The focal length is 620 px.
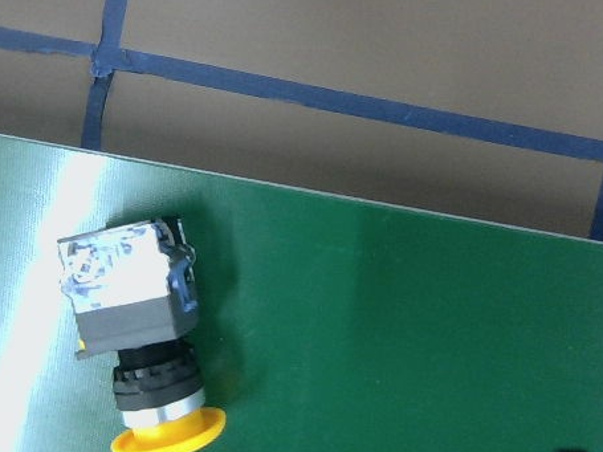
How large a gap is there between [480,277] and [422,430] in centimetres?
6.0

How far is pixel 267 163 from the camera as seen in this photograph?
291 millimetres

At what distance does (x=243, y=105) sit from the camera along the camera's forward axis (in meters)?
0.290

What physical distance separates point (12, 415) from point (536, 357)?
7.64 inches

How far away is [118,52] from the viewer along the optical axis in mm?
291

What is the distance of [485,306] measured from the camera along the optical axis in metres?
0.220

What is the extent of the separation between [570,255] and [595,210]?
8.1cm

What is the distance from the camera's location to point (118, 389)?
20.2cm

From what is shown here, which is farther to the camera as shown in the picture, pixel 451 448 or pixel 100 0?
pixel 100 0

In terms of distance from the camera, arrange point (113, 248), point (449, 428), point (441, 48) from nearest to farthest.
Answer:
point (113, 248), point (449, 428), point (441, 48)

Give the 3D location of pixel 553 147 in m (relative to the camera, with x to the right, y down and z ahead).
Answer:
(0.117, -0.036, 0.284)

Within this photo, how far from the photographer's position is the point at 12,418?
0.228 meters

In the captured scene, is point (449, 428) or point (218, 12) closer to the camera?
point (449, 428)

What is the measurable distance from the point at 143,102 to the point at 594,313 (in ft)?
0.700

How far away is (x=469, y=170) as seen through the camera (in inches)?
11.30

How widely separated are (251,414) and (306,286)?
2.03 inches

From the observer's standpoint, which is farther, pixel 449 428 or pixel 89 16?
pixel 89 16

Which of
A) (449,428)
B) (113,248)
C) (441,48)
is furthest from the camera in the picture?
(441,48)

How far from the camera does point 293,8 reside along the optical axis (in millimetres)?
286

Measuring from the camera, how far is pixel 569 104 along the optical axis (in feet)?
0.928

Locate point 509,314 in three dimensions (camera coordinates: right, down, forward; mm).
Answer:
(75, 32, 220)

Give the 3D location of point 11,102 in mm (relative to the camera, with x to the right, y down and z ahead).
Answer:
(-137, -58, 295)

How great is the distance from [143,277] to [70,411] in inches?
2.76
